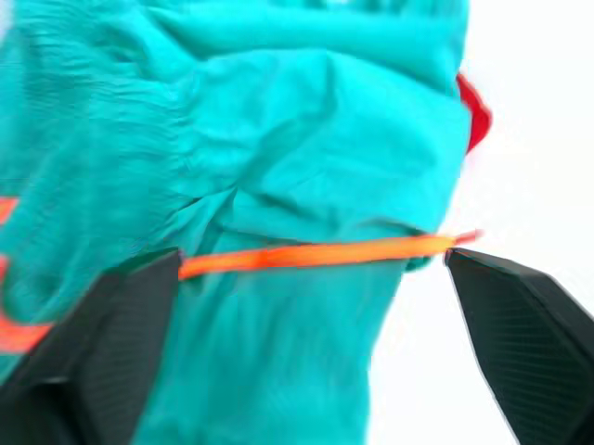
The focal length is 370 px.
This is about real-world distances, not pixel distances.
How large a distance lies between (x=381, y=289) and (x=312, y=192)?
0.04m

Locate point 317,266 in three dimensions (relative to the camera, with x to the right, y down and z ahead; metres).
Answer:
(0.007, 0.016, 0.124)

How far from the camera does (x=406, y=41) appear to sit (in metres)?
0.14

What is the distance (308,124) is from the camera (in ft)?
0.43

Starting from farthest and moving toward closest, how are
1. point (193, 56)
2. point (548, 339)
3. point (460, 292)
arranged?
1. point (193, 56)
2. point (460, 292)
3. point (548, 339)

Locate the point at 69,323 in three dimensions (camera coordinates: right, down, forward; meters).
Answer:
(-0.040, 0.018, 0.062)

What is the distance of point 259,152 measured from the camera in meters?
0.13

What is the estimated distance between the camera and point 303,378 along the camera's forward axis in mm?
118

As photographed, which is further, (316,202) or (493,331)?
(316,202)

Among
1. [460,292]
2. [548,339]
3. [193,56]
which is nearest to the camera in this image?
[548,339]

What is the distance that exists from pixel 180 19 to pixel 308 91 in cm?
5.5

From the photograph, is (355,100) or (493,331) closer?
(493,331)

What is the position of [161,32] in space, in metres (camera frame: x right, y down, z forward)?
(-0.050, -0.069, 0.134)

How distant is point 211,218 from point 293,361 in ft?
0.18

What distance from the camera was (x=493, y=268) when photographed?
0.08 meters

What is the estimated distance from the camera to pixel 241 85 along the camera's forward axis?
13.2cm

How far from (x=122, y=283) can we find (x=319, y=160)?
0.254 ft

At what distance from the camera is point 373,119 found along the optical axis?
12.9cm

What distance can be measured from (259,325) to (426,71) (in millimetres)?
114

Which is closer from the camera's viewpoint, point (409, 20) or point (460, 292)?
point (460, 292)

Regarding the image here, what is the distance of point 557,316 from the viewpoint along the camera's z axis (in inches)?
2.49

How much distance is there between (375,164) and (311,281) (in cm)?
4.6

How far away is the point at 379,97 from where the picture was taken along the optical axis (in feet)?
0.43
